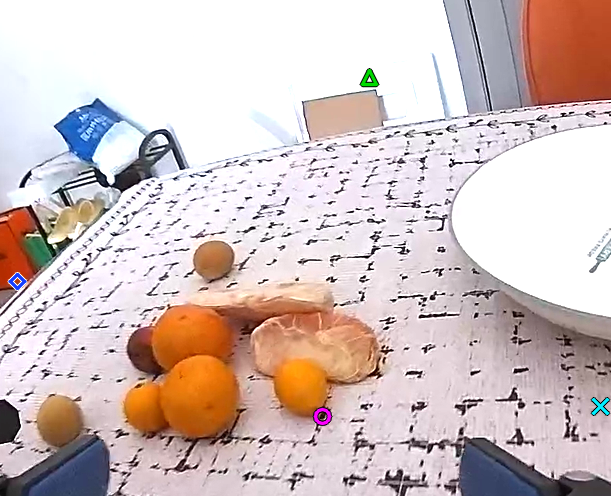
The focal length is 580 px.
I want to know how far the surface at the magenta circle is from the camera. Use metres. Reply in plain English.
From where the picture was taken, the surface at the magenta circle is about 0.254 m away.
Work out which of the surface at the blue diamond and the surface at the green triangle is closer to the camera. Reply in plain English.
Between the surface at the blue diamond and the surface at the green triangle, the one that comes first in depth is the surface at the green triangle.
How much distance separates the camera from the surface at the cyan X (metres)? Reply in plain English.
The photo places the surface at the cyan X at a depth of 0.208 m.
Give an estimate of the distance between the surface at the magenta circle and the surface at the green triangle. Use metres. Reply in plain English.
The straight-line distance between the surface at the magenta circle and the surface at the green triangle is 1.594 m.
